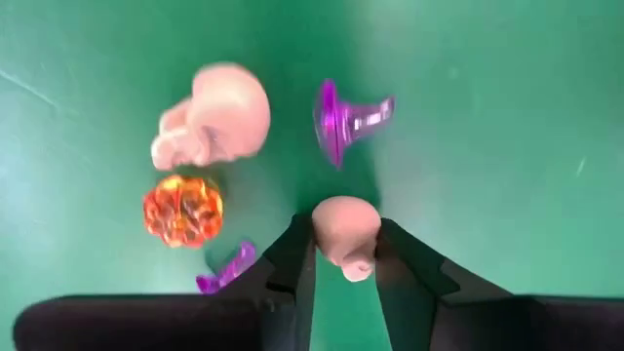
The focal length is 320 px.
distance, fingertips to the larger whitish skull at <216, 116> ... 0.059 metres.
gripper-frame up/down to the purple witch hat at <347, 119> ... 0.041 metres up.
planar end effector move to the orange pumpkin at <182, 209> ... 0.045 metres left / 0.018 metres up.
gap fingertips the whitish skull trinket at <345, 231> ... 0.022 metres.
the purple witch hat at <347, 119> depth estimate ... 0.081 metres.
